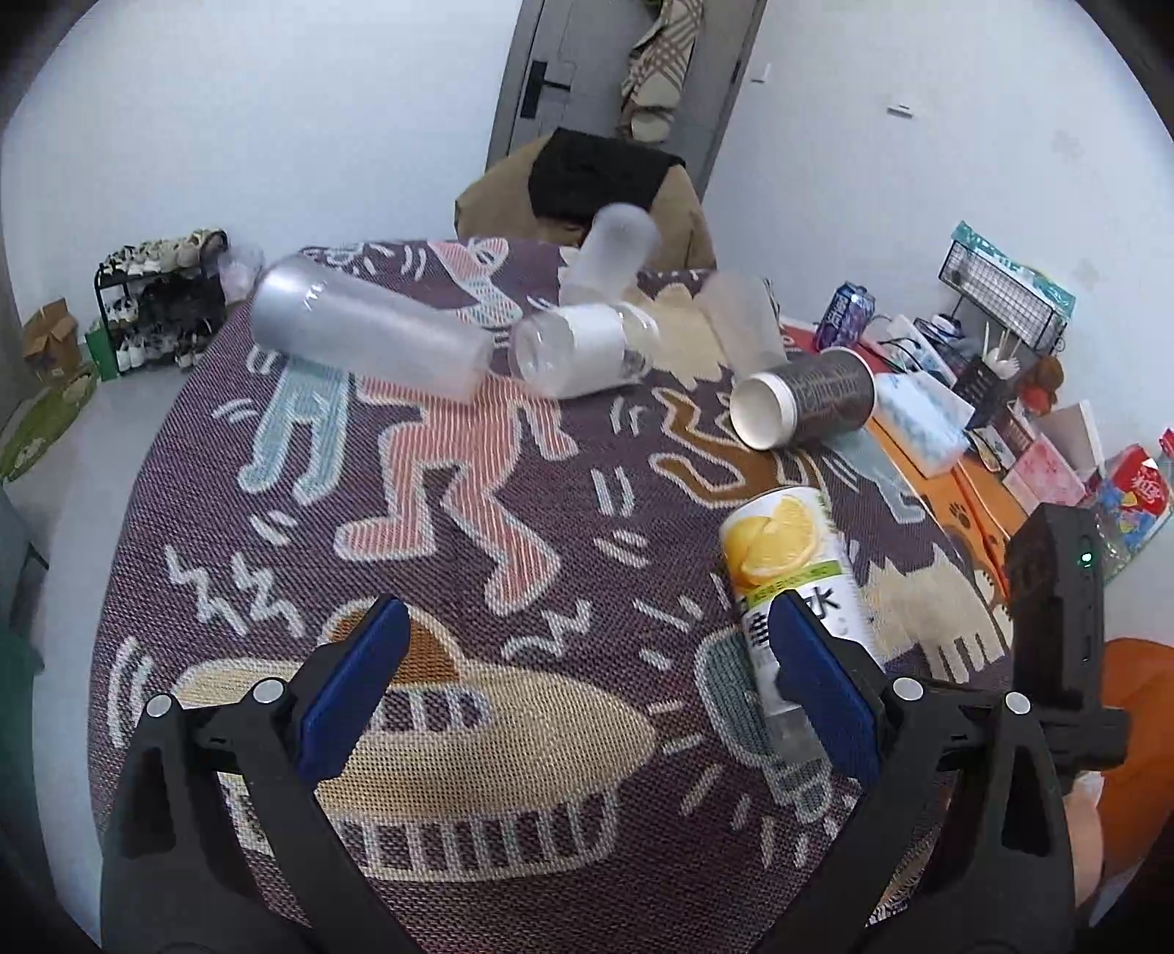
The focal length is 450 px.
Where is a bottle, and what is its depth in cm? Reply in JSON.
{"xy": [580, 349], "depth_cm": 30.9}
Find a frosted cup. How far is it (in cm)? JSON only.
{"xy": [315, 312], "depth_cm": 26.8}
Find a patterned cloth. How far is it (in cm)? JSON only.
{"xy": [564, 773], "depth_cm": 16.7}
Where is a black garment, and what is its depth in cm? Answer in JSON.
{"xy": [580, 173], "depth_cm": 84.8}
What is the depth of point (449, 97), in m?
1.119
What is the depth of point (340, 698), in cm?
7.1
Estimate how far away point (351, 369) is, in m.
0.299
